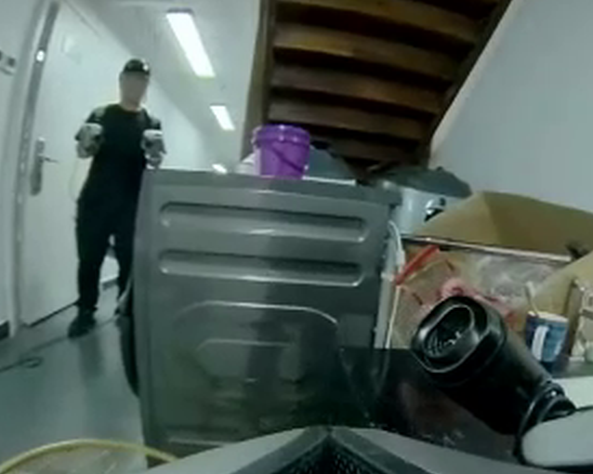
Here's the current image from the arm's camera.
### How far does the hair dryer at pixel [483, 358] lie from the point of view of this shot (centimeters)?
about 17.7 centimeters

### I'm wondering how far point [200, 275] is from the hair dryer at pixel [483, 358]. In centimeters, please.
about 55.0 centimeters

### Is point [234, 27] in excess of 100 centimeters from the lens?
yes

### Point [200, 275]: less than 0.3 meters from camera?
no

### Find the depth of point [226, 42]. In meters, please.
about 2.929 meters

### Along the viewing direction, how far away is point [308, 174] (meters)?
about 1.380 meters

